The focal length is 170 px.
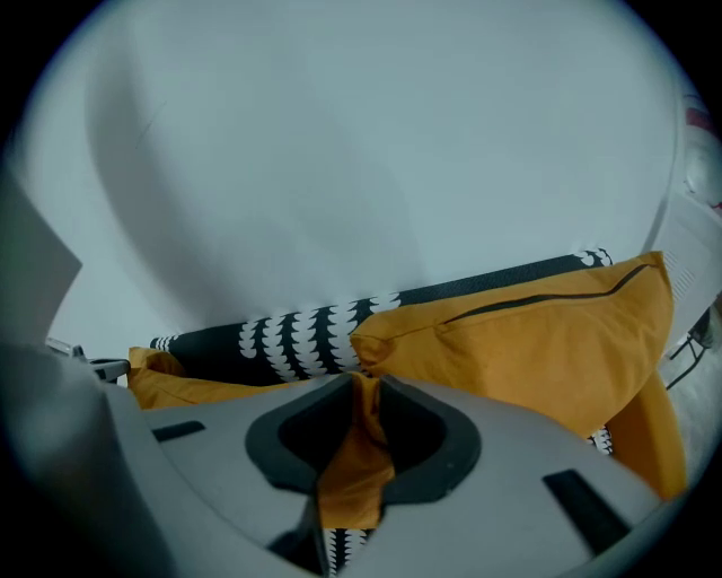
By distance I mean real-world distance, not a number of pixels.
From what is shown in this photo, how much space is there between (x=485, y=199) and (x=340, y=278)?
0.210 m

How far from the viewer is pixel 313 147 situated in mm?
132

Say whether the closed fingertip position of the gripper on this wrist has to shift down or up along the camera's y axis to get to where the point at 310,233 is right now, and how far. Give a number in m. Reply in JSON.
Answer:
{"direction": "up", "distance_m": 0.121}

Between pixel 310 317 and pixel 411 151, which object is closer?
pixel 411 151

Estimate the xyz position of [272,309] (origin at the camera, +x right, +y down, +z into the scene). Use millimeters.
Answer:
(-161, 35, 280)

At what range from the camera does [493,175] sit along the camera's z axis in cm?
13.9

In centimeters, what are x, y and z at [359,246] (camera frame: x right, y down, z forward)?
(-0.5, -5.4, 20.5)

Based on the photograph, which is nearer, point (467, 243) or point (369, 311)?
point (467, 243)

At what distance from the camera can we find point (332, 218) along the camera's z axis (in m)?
0.182

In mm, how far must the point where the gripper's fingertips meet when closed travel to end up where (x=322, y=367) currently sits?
180

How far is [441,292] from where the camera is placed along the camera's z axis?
0.226m

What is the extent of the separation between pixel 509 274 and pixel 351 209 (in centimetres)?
24.1

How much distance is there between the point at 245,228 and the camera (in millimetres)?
184

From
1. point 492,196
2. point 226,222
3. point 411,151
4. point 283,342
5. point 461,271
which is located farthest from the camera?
point 283,342

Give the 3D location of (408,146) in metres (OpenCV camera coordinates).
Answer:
(0.043, -0.137, 0.131)

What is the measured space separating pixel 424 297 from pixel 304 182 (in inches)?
8.12

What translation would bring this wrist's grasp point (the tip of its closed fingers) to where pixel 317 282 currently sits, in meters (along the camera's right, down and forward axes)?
(-0.059, -0.064, 0.136)

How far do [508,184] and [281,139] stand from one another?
0.819ft

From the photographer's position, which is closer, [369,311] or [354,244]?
[354,244]

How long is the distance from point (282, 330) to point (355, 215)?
219mm

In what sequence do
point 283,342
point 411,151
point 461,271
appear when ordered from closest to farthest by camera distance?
point 411,151 → point 461,271 → point 283,342

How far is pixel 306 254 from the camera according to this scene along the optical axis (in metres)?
0.212

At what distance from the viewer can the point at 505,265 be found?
0.702 ft

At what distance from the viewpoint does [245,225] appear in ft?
0.595

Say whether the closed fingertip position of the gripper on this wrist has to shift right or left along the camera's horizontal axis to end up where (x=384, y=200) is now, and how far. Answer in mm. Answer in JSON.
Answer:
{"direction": "right", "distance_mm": 29}

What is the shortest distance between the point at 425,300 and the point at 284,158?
23.8cm

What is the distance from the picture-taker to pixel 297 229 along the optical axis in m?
0.190
